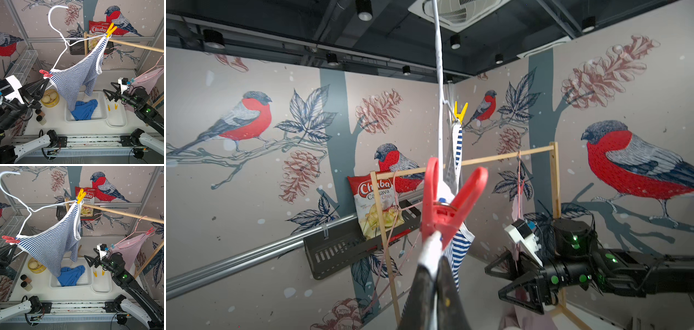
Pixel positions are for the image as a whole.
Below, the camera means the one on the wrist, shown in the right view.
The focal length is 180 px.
(1) What's the distance to the surface at column 296, row 298 from the camera position in mm?
Solution: The distance from the camera to the surface at column 296, row 298 is 634 millimetres.
(2) What distance is the surface at column 225, row 213 from the camera at in mm?
Solution: From where the picture was taken, the surface at column 225, row 213 is about 512 millimetres away.
(3) From where this photo was taken, how far away is the surface at column 492, row 177 in mm?
Solution: The distance between the lens and the surface at column 492, row 177 is 967 millimetres.
(4) Is the camera closer to the surface at column 629, row 314 than to the surface at column 212, row 241?
Solution: no
